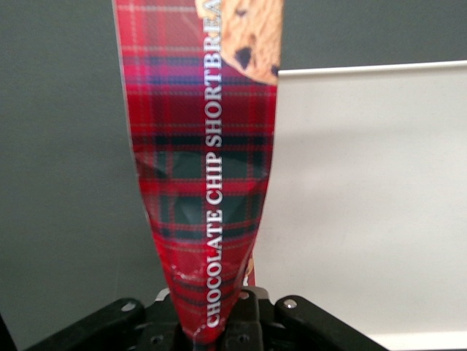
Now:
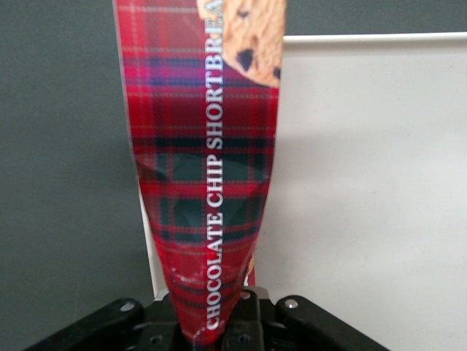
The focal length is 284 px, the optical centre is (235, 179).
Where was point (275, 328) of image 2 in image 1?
on the gripper
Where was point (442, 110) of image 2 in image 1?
[395, 120]
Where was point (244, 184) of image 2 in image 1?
moved
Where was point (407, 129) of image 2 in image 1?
[369, 135]
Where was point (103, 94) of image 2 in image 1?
hidden
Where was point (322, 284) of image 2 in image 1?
[308, 257]
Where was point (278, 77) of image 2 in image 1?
moved
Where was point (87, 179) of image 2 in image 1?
[126, 177]
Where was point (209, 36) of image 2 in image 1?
moved
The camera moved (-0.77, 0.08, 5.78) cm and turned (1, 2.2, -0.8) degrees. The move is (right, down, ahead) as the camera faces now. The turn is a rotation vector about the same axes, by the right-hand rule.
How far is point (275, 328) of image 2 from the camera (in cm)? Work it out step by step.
In image 1: it moves with the camera, so can't triangulate
Depth: about 10.5 cm
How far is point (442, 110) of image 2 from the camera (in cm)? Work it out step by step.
In image 1: (395, 120)
Lens distortion: small
Without the rotation = (395, 120) rotated by (-1, -2.2, 0.8) degrees = (381, 128)
Disparity in x = 381 - 442 = -61 px
Pixels from centre = 381 - 235 = 146 px
Depth = (focal length * move right - pixels from centre * move ahead) / disparity = (284 * (-0.77) - 146 * 5.78) / (-61) = (-218.68 - 843.88) / (-61) = -1062.56 / (-61) = 17.4 cm
